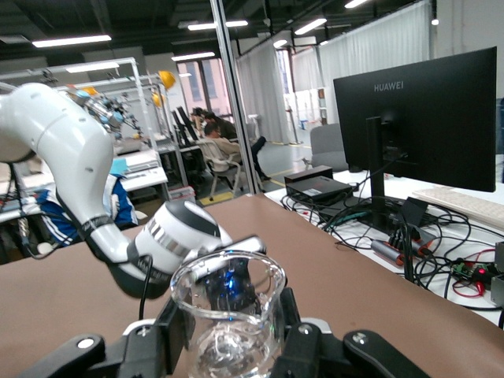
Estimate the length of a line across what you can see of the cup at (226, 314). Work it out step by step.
True size ≈ 4.4 cm
Edge pixels: (183, 314), (282, 314)
Apparent size = 282 − 183 = 99 px
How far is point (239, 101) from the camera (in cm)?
133.7
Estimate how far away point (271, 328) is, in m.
0.13
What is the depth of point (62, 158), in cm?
43.9
